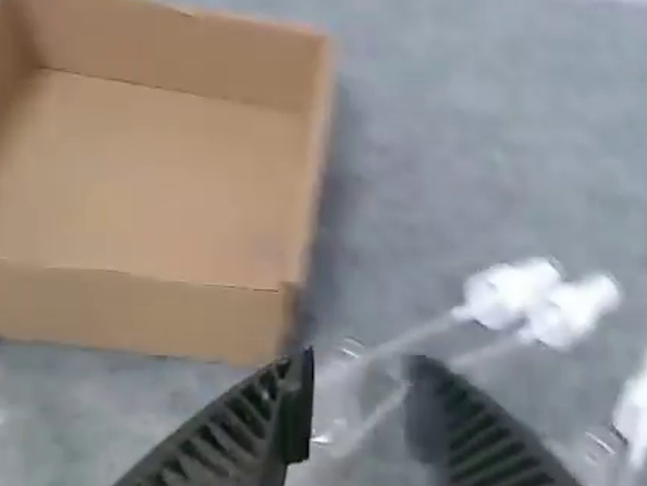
**Depth to the point at (429, 77), please.**
17 inches

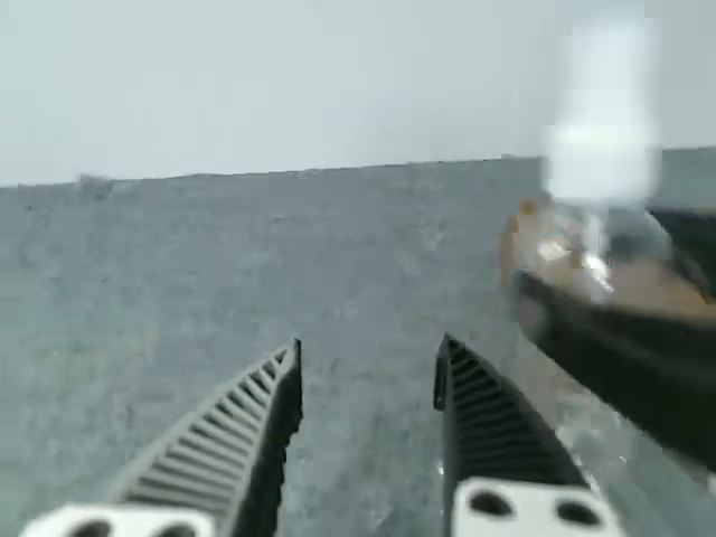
**Depth to the point at (139, 292), please.**
15 inches

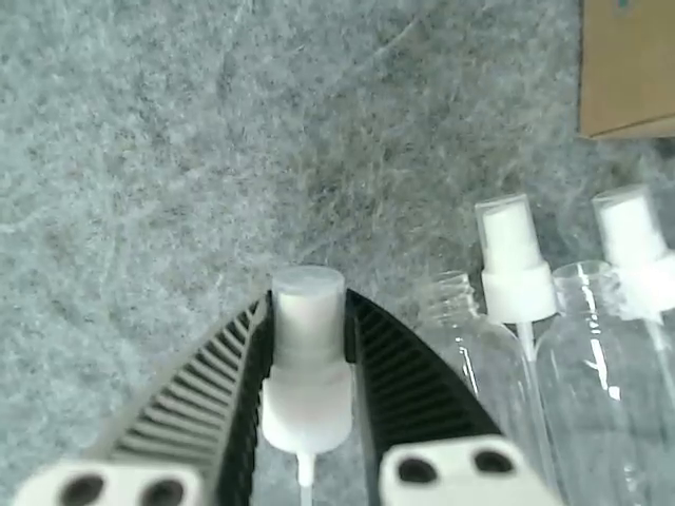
**Depth to the point at (2, 83), please.**
7 inches

